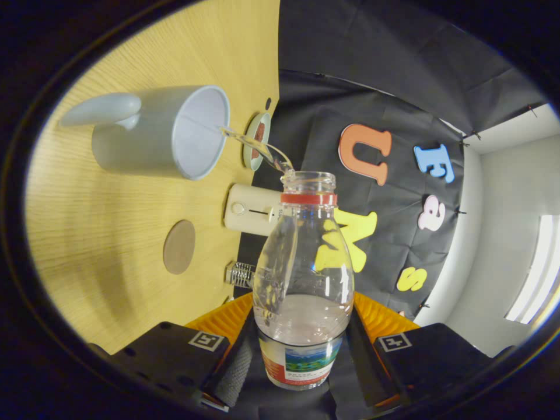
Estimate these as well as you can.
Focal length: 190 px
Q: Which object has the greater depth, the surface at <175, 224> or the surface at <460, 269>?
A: That would be the surface at <460, 269>.
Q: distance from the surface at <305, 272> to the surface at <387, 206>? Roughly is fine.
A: I'd say 92cm.
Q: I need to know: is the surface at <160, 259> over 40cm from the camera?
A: no
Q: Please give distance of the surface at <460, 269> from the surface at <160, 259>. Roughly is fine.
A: approx 193cm
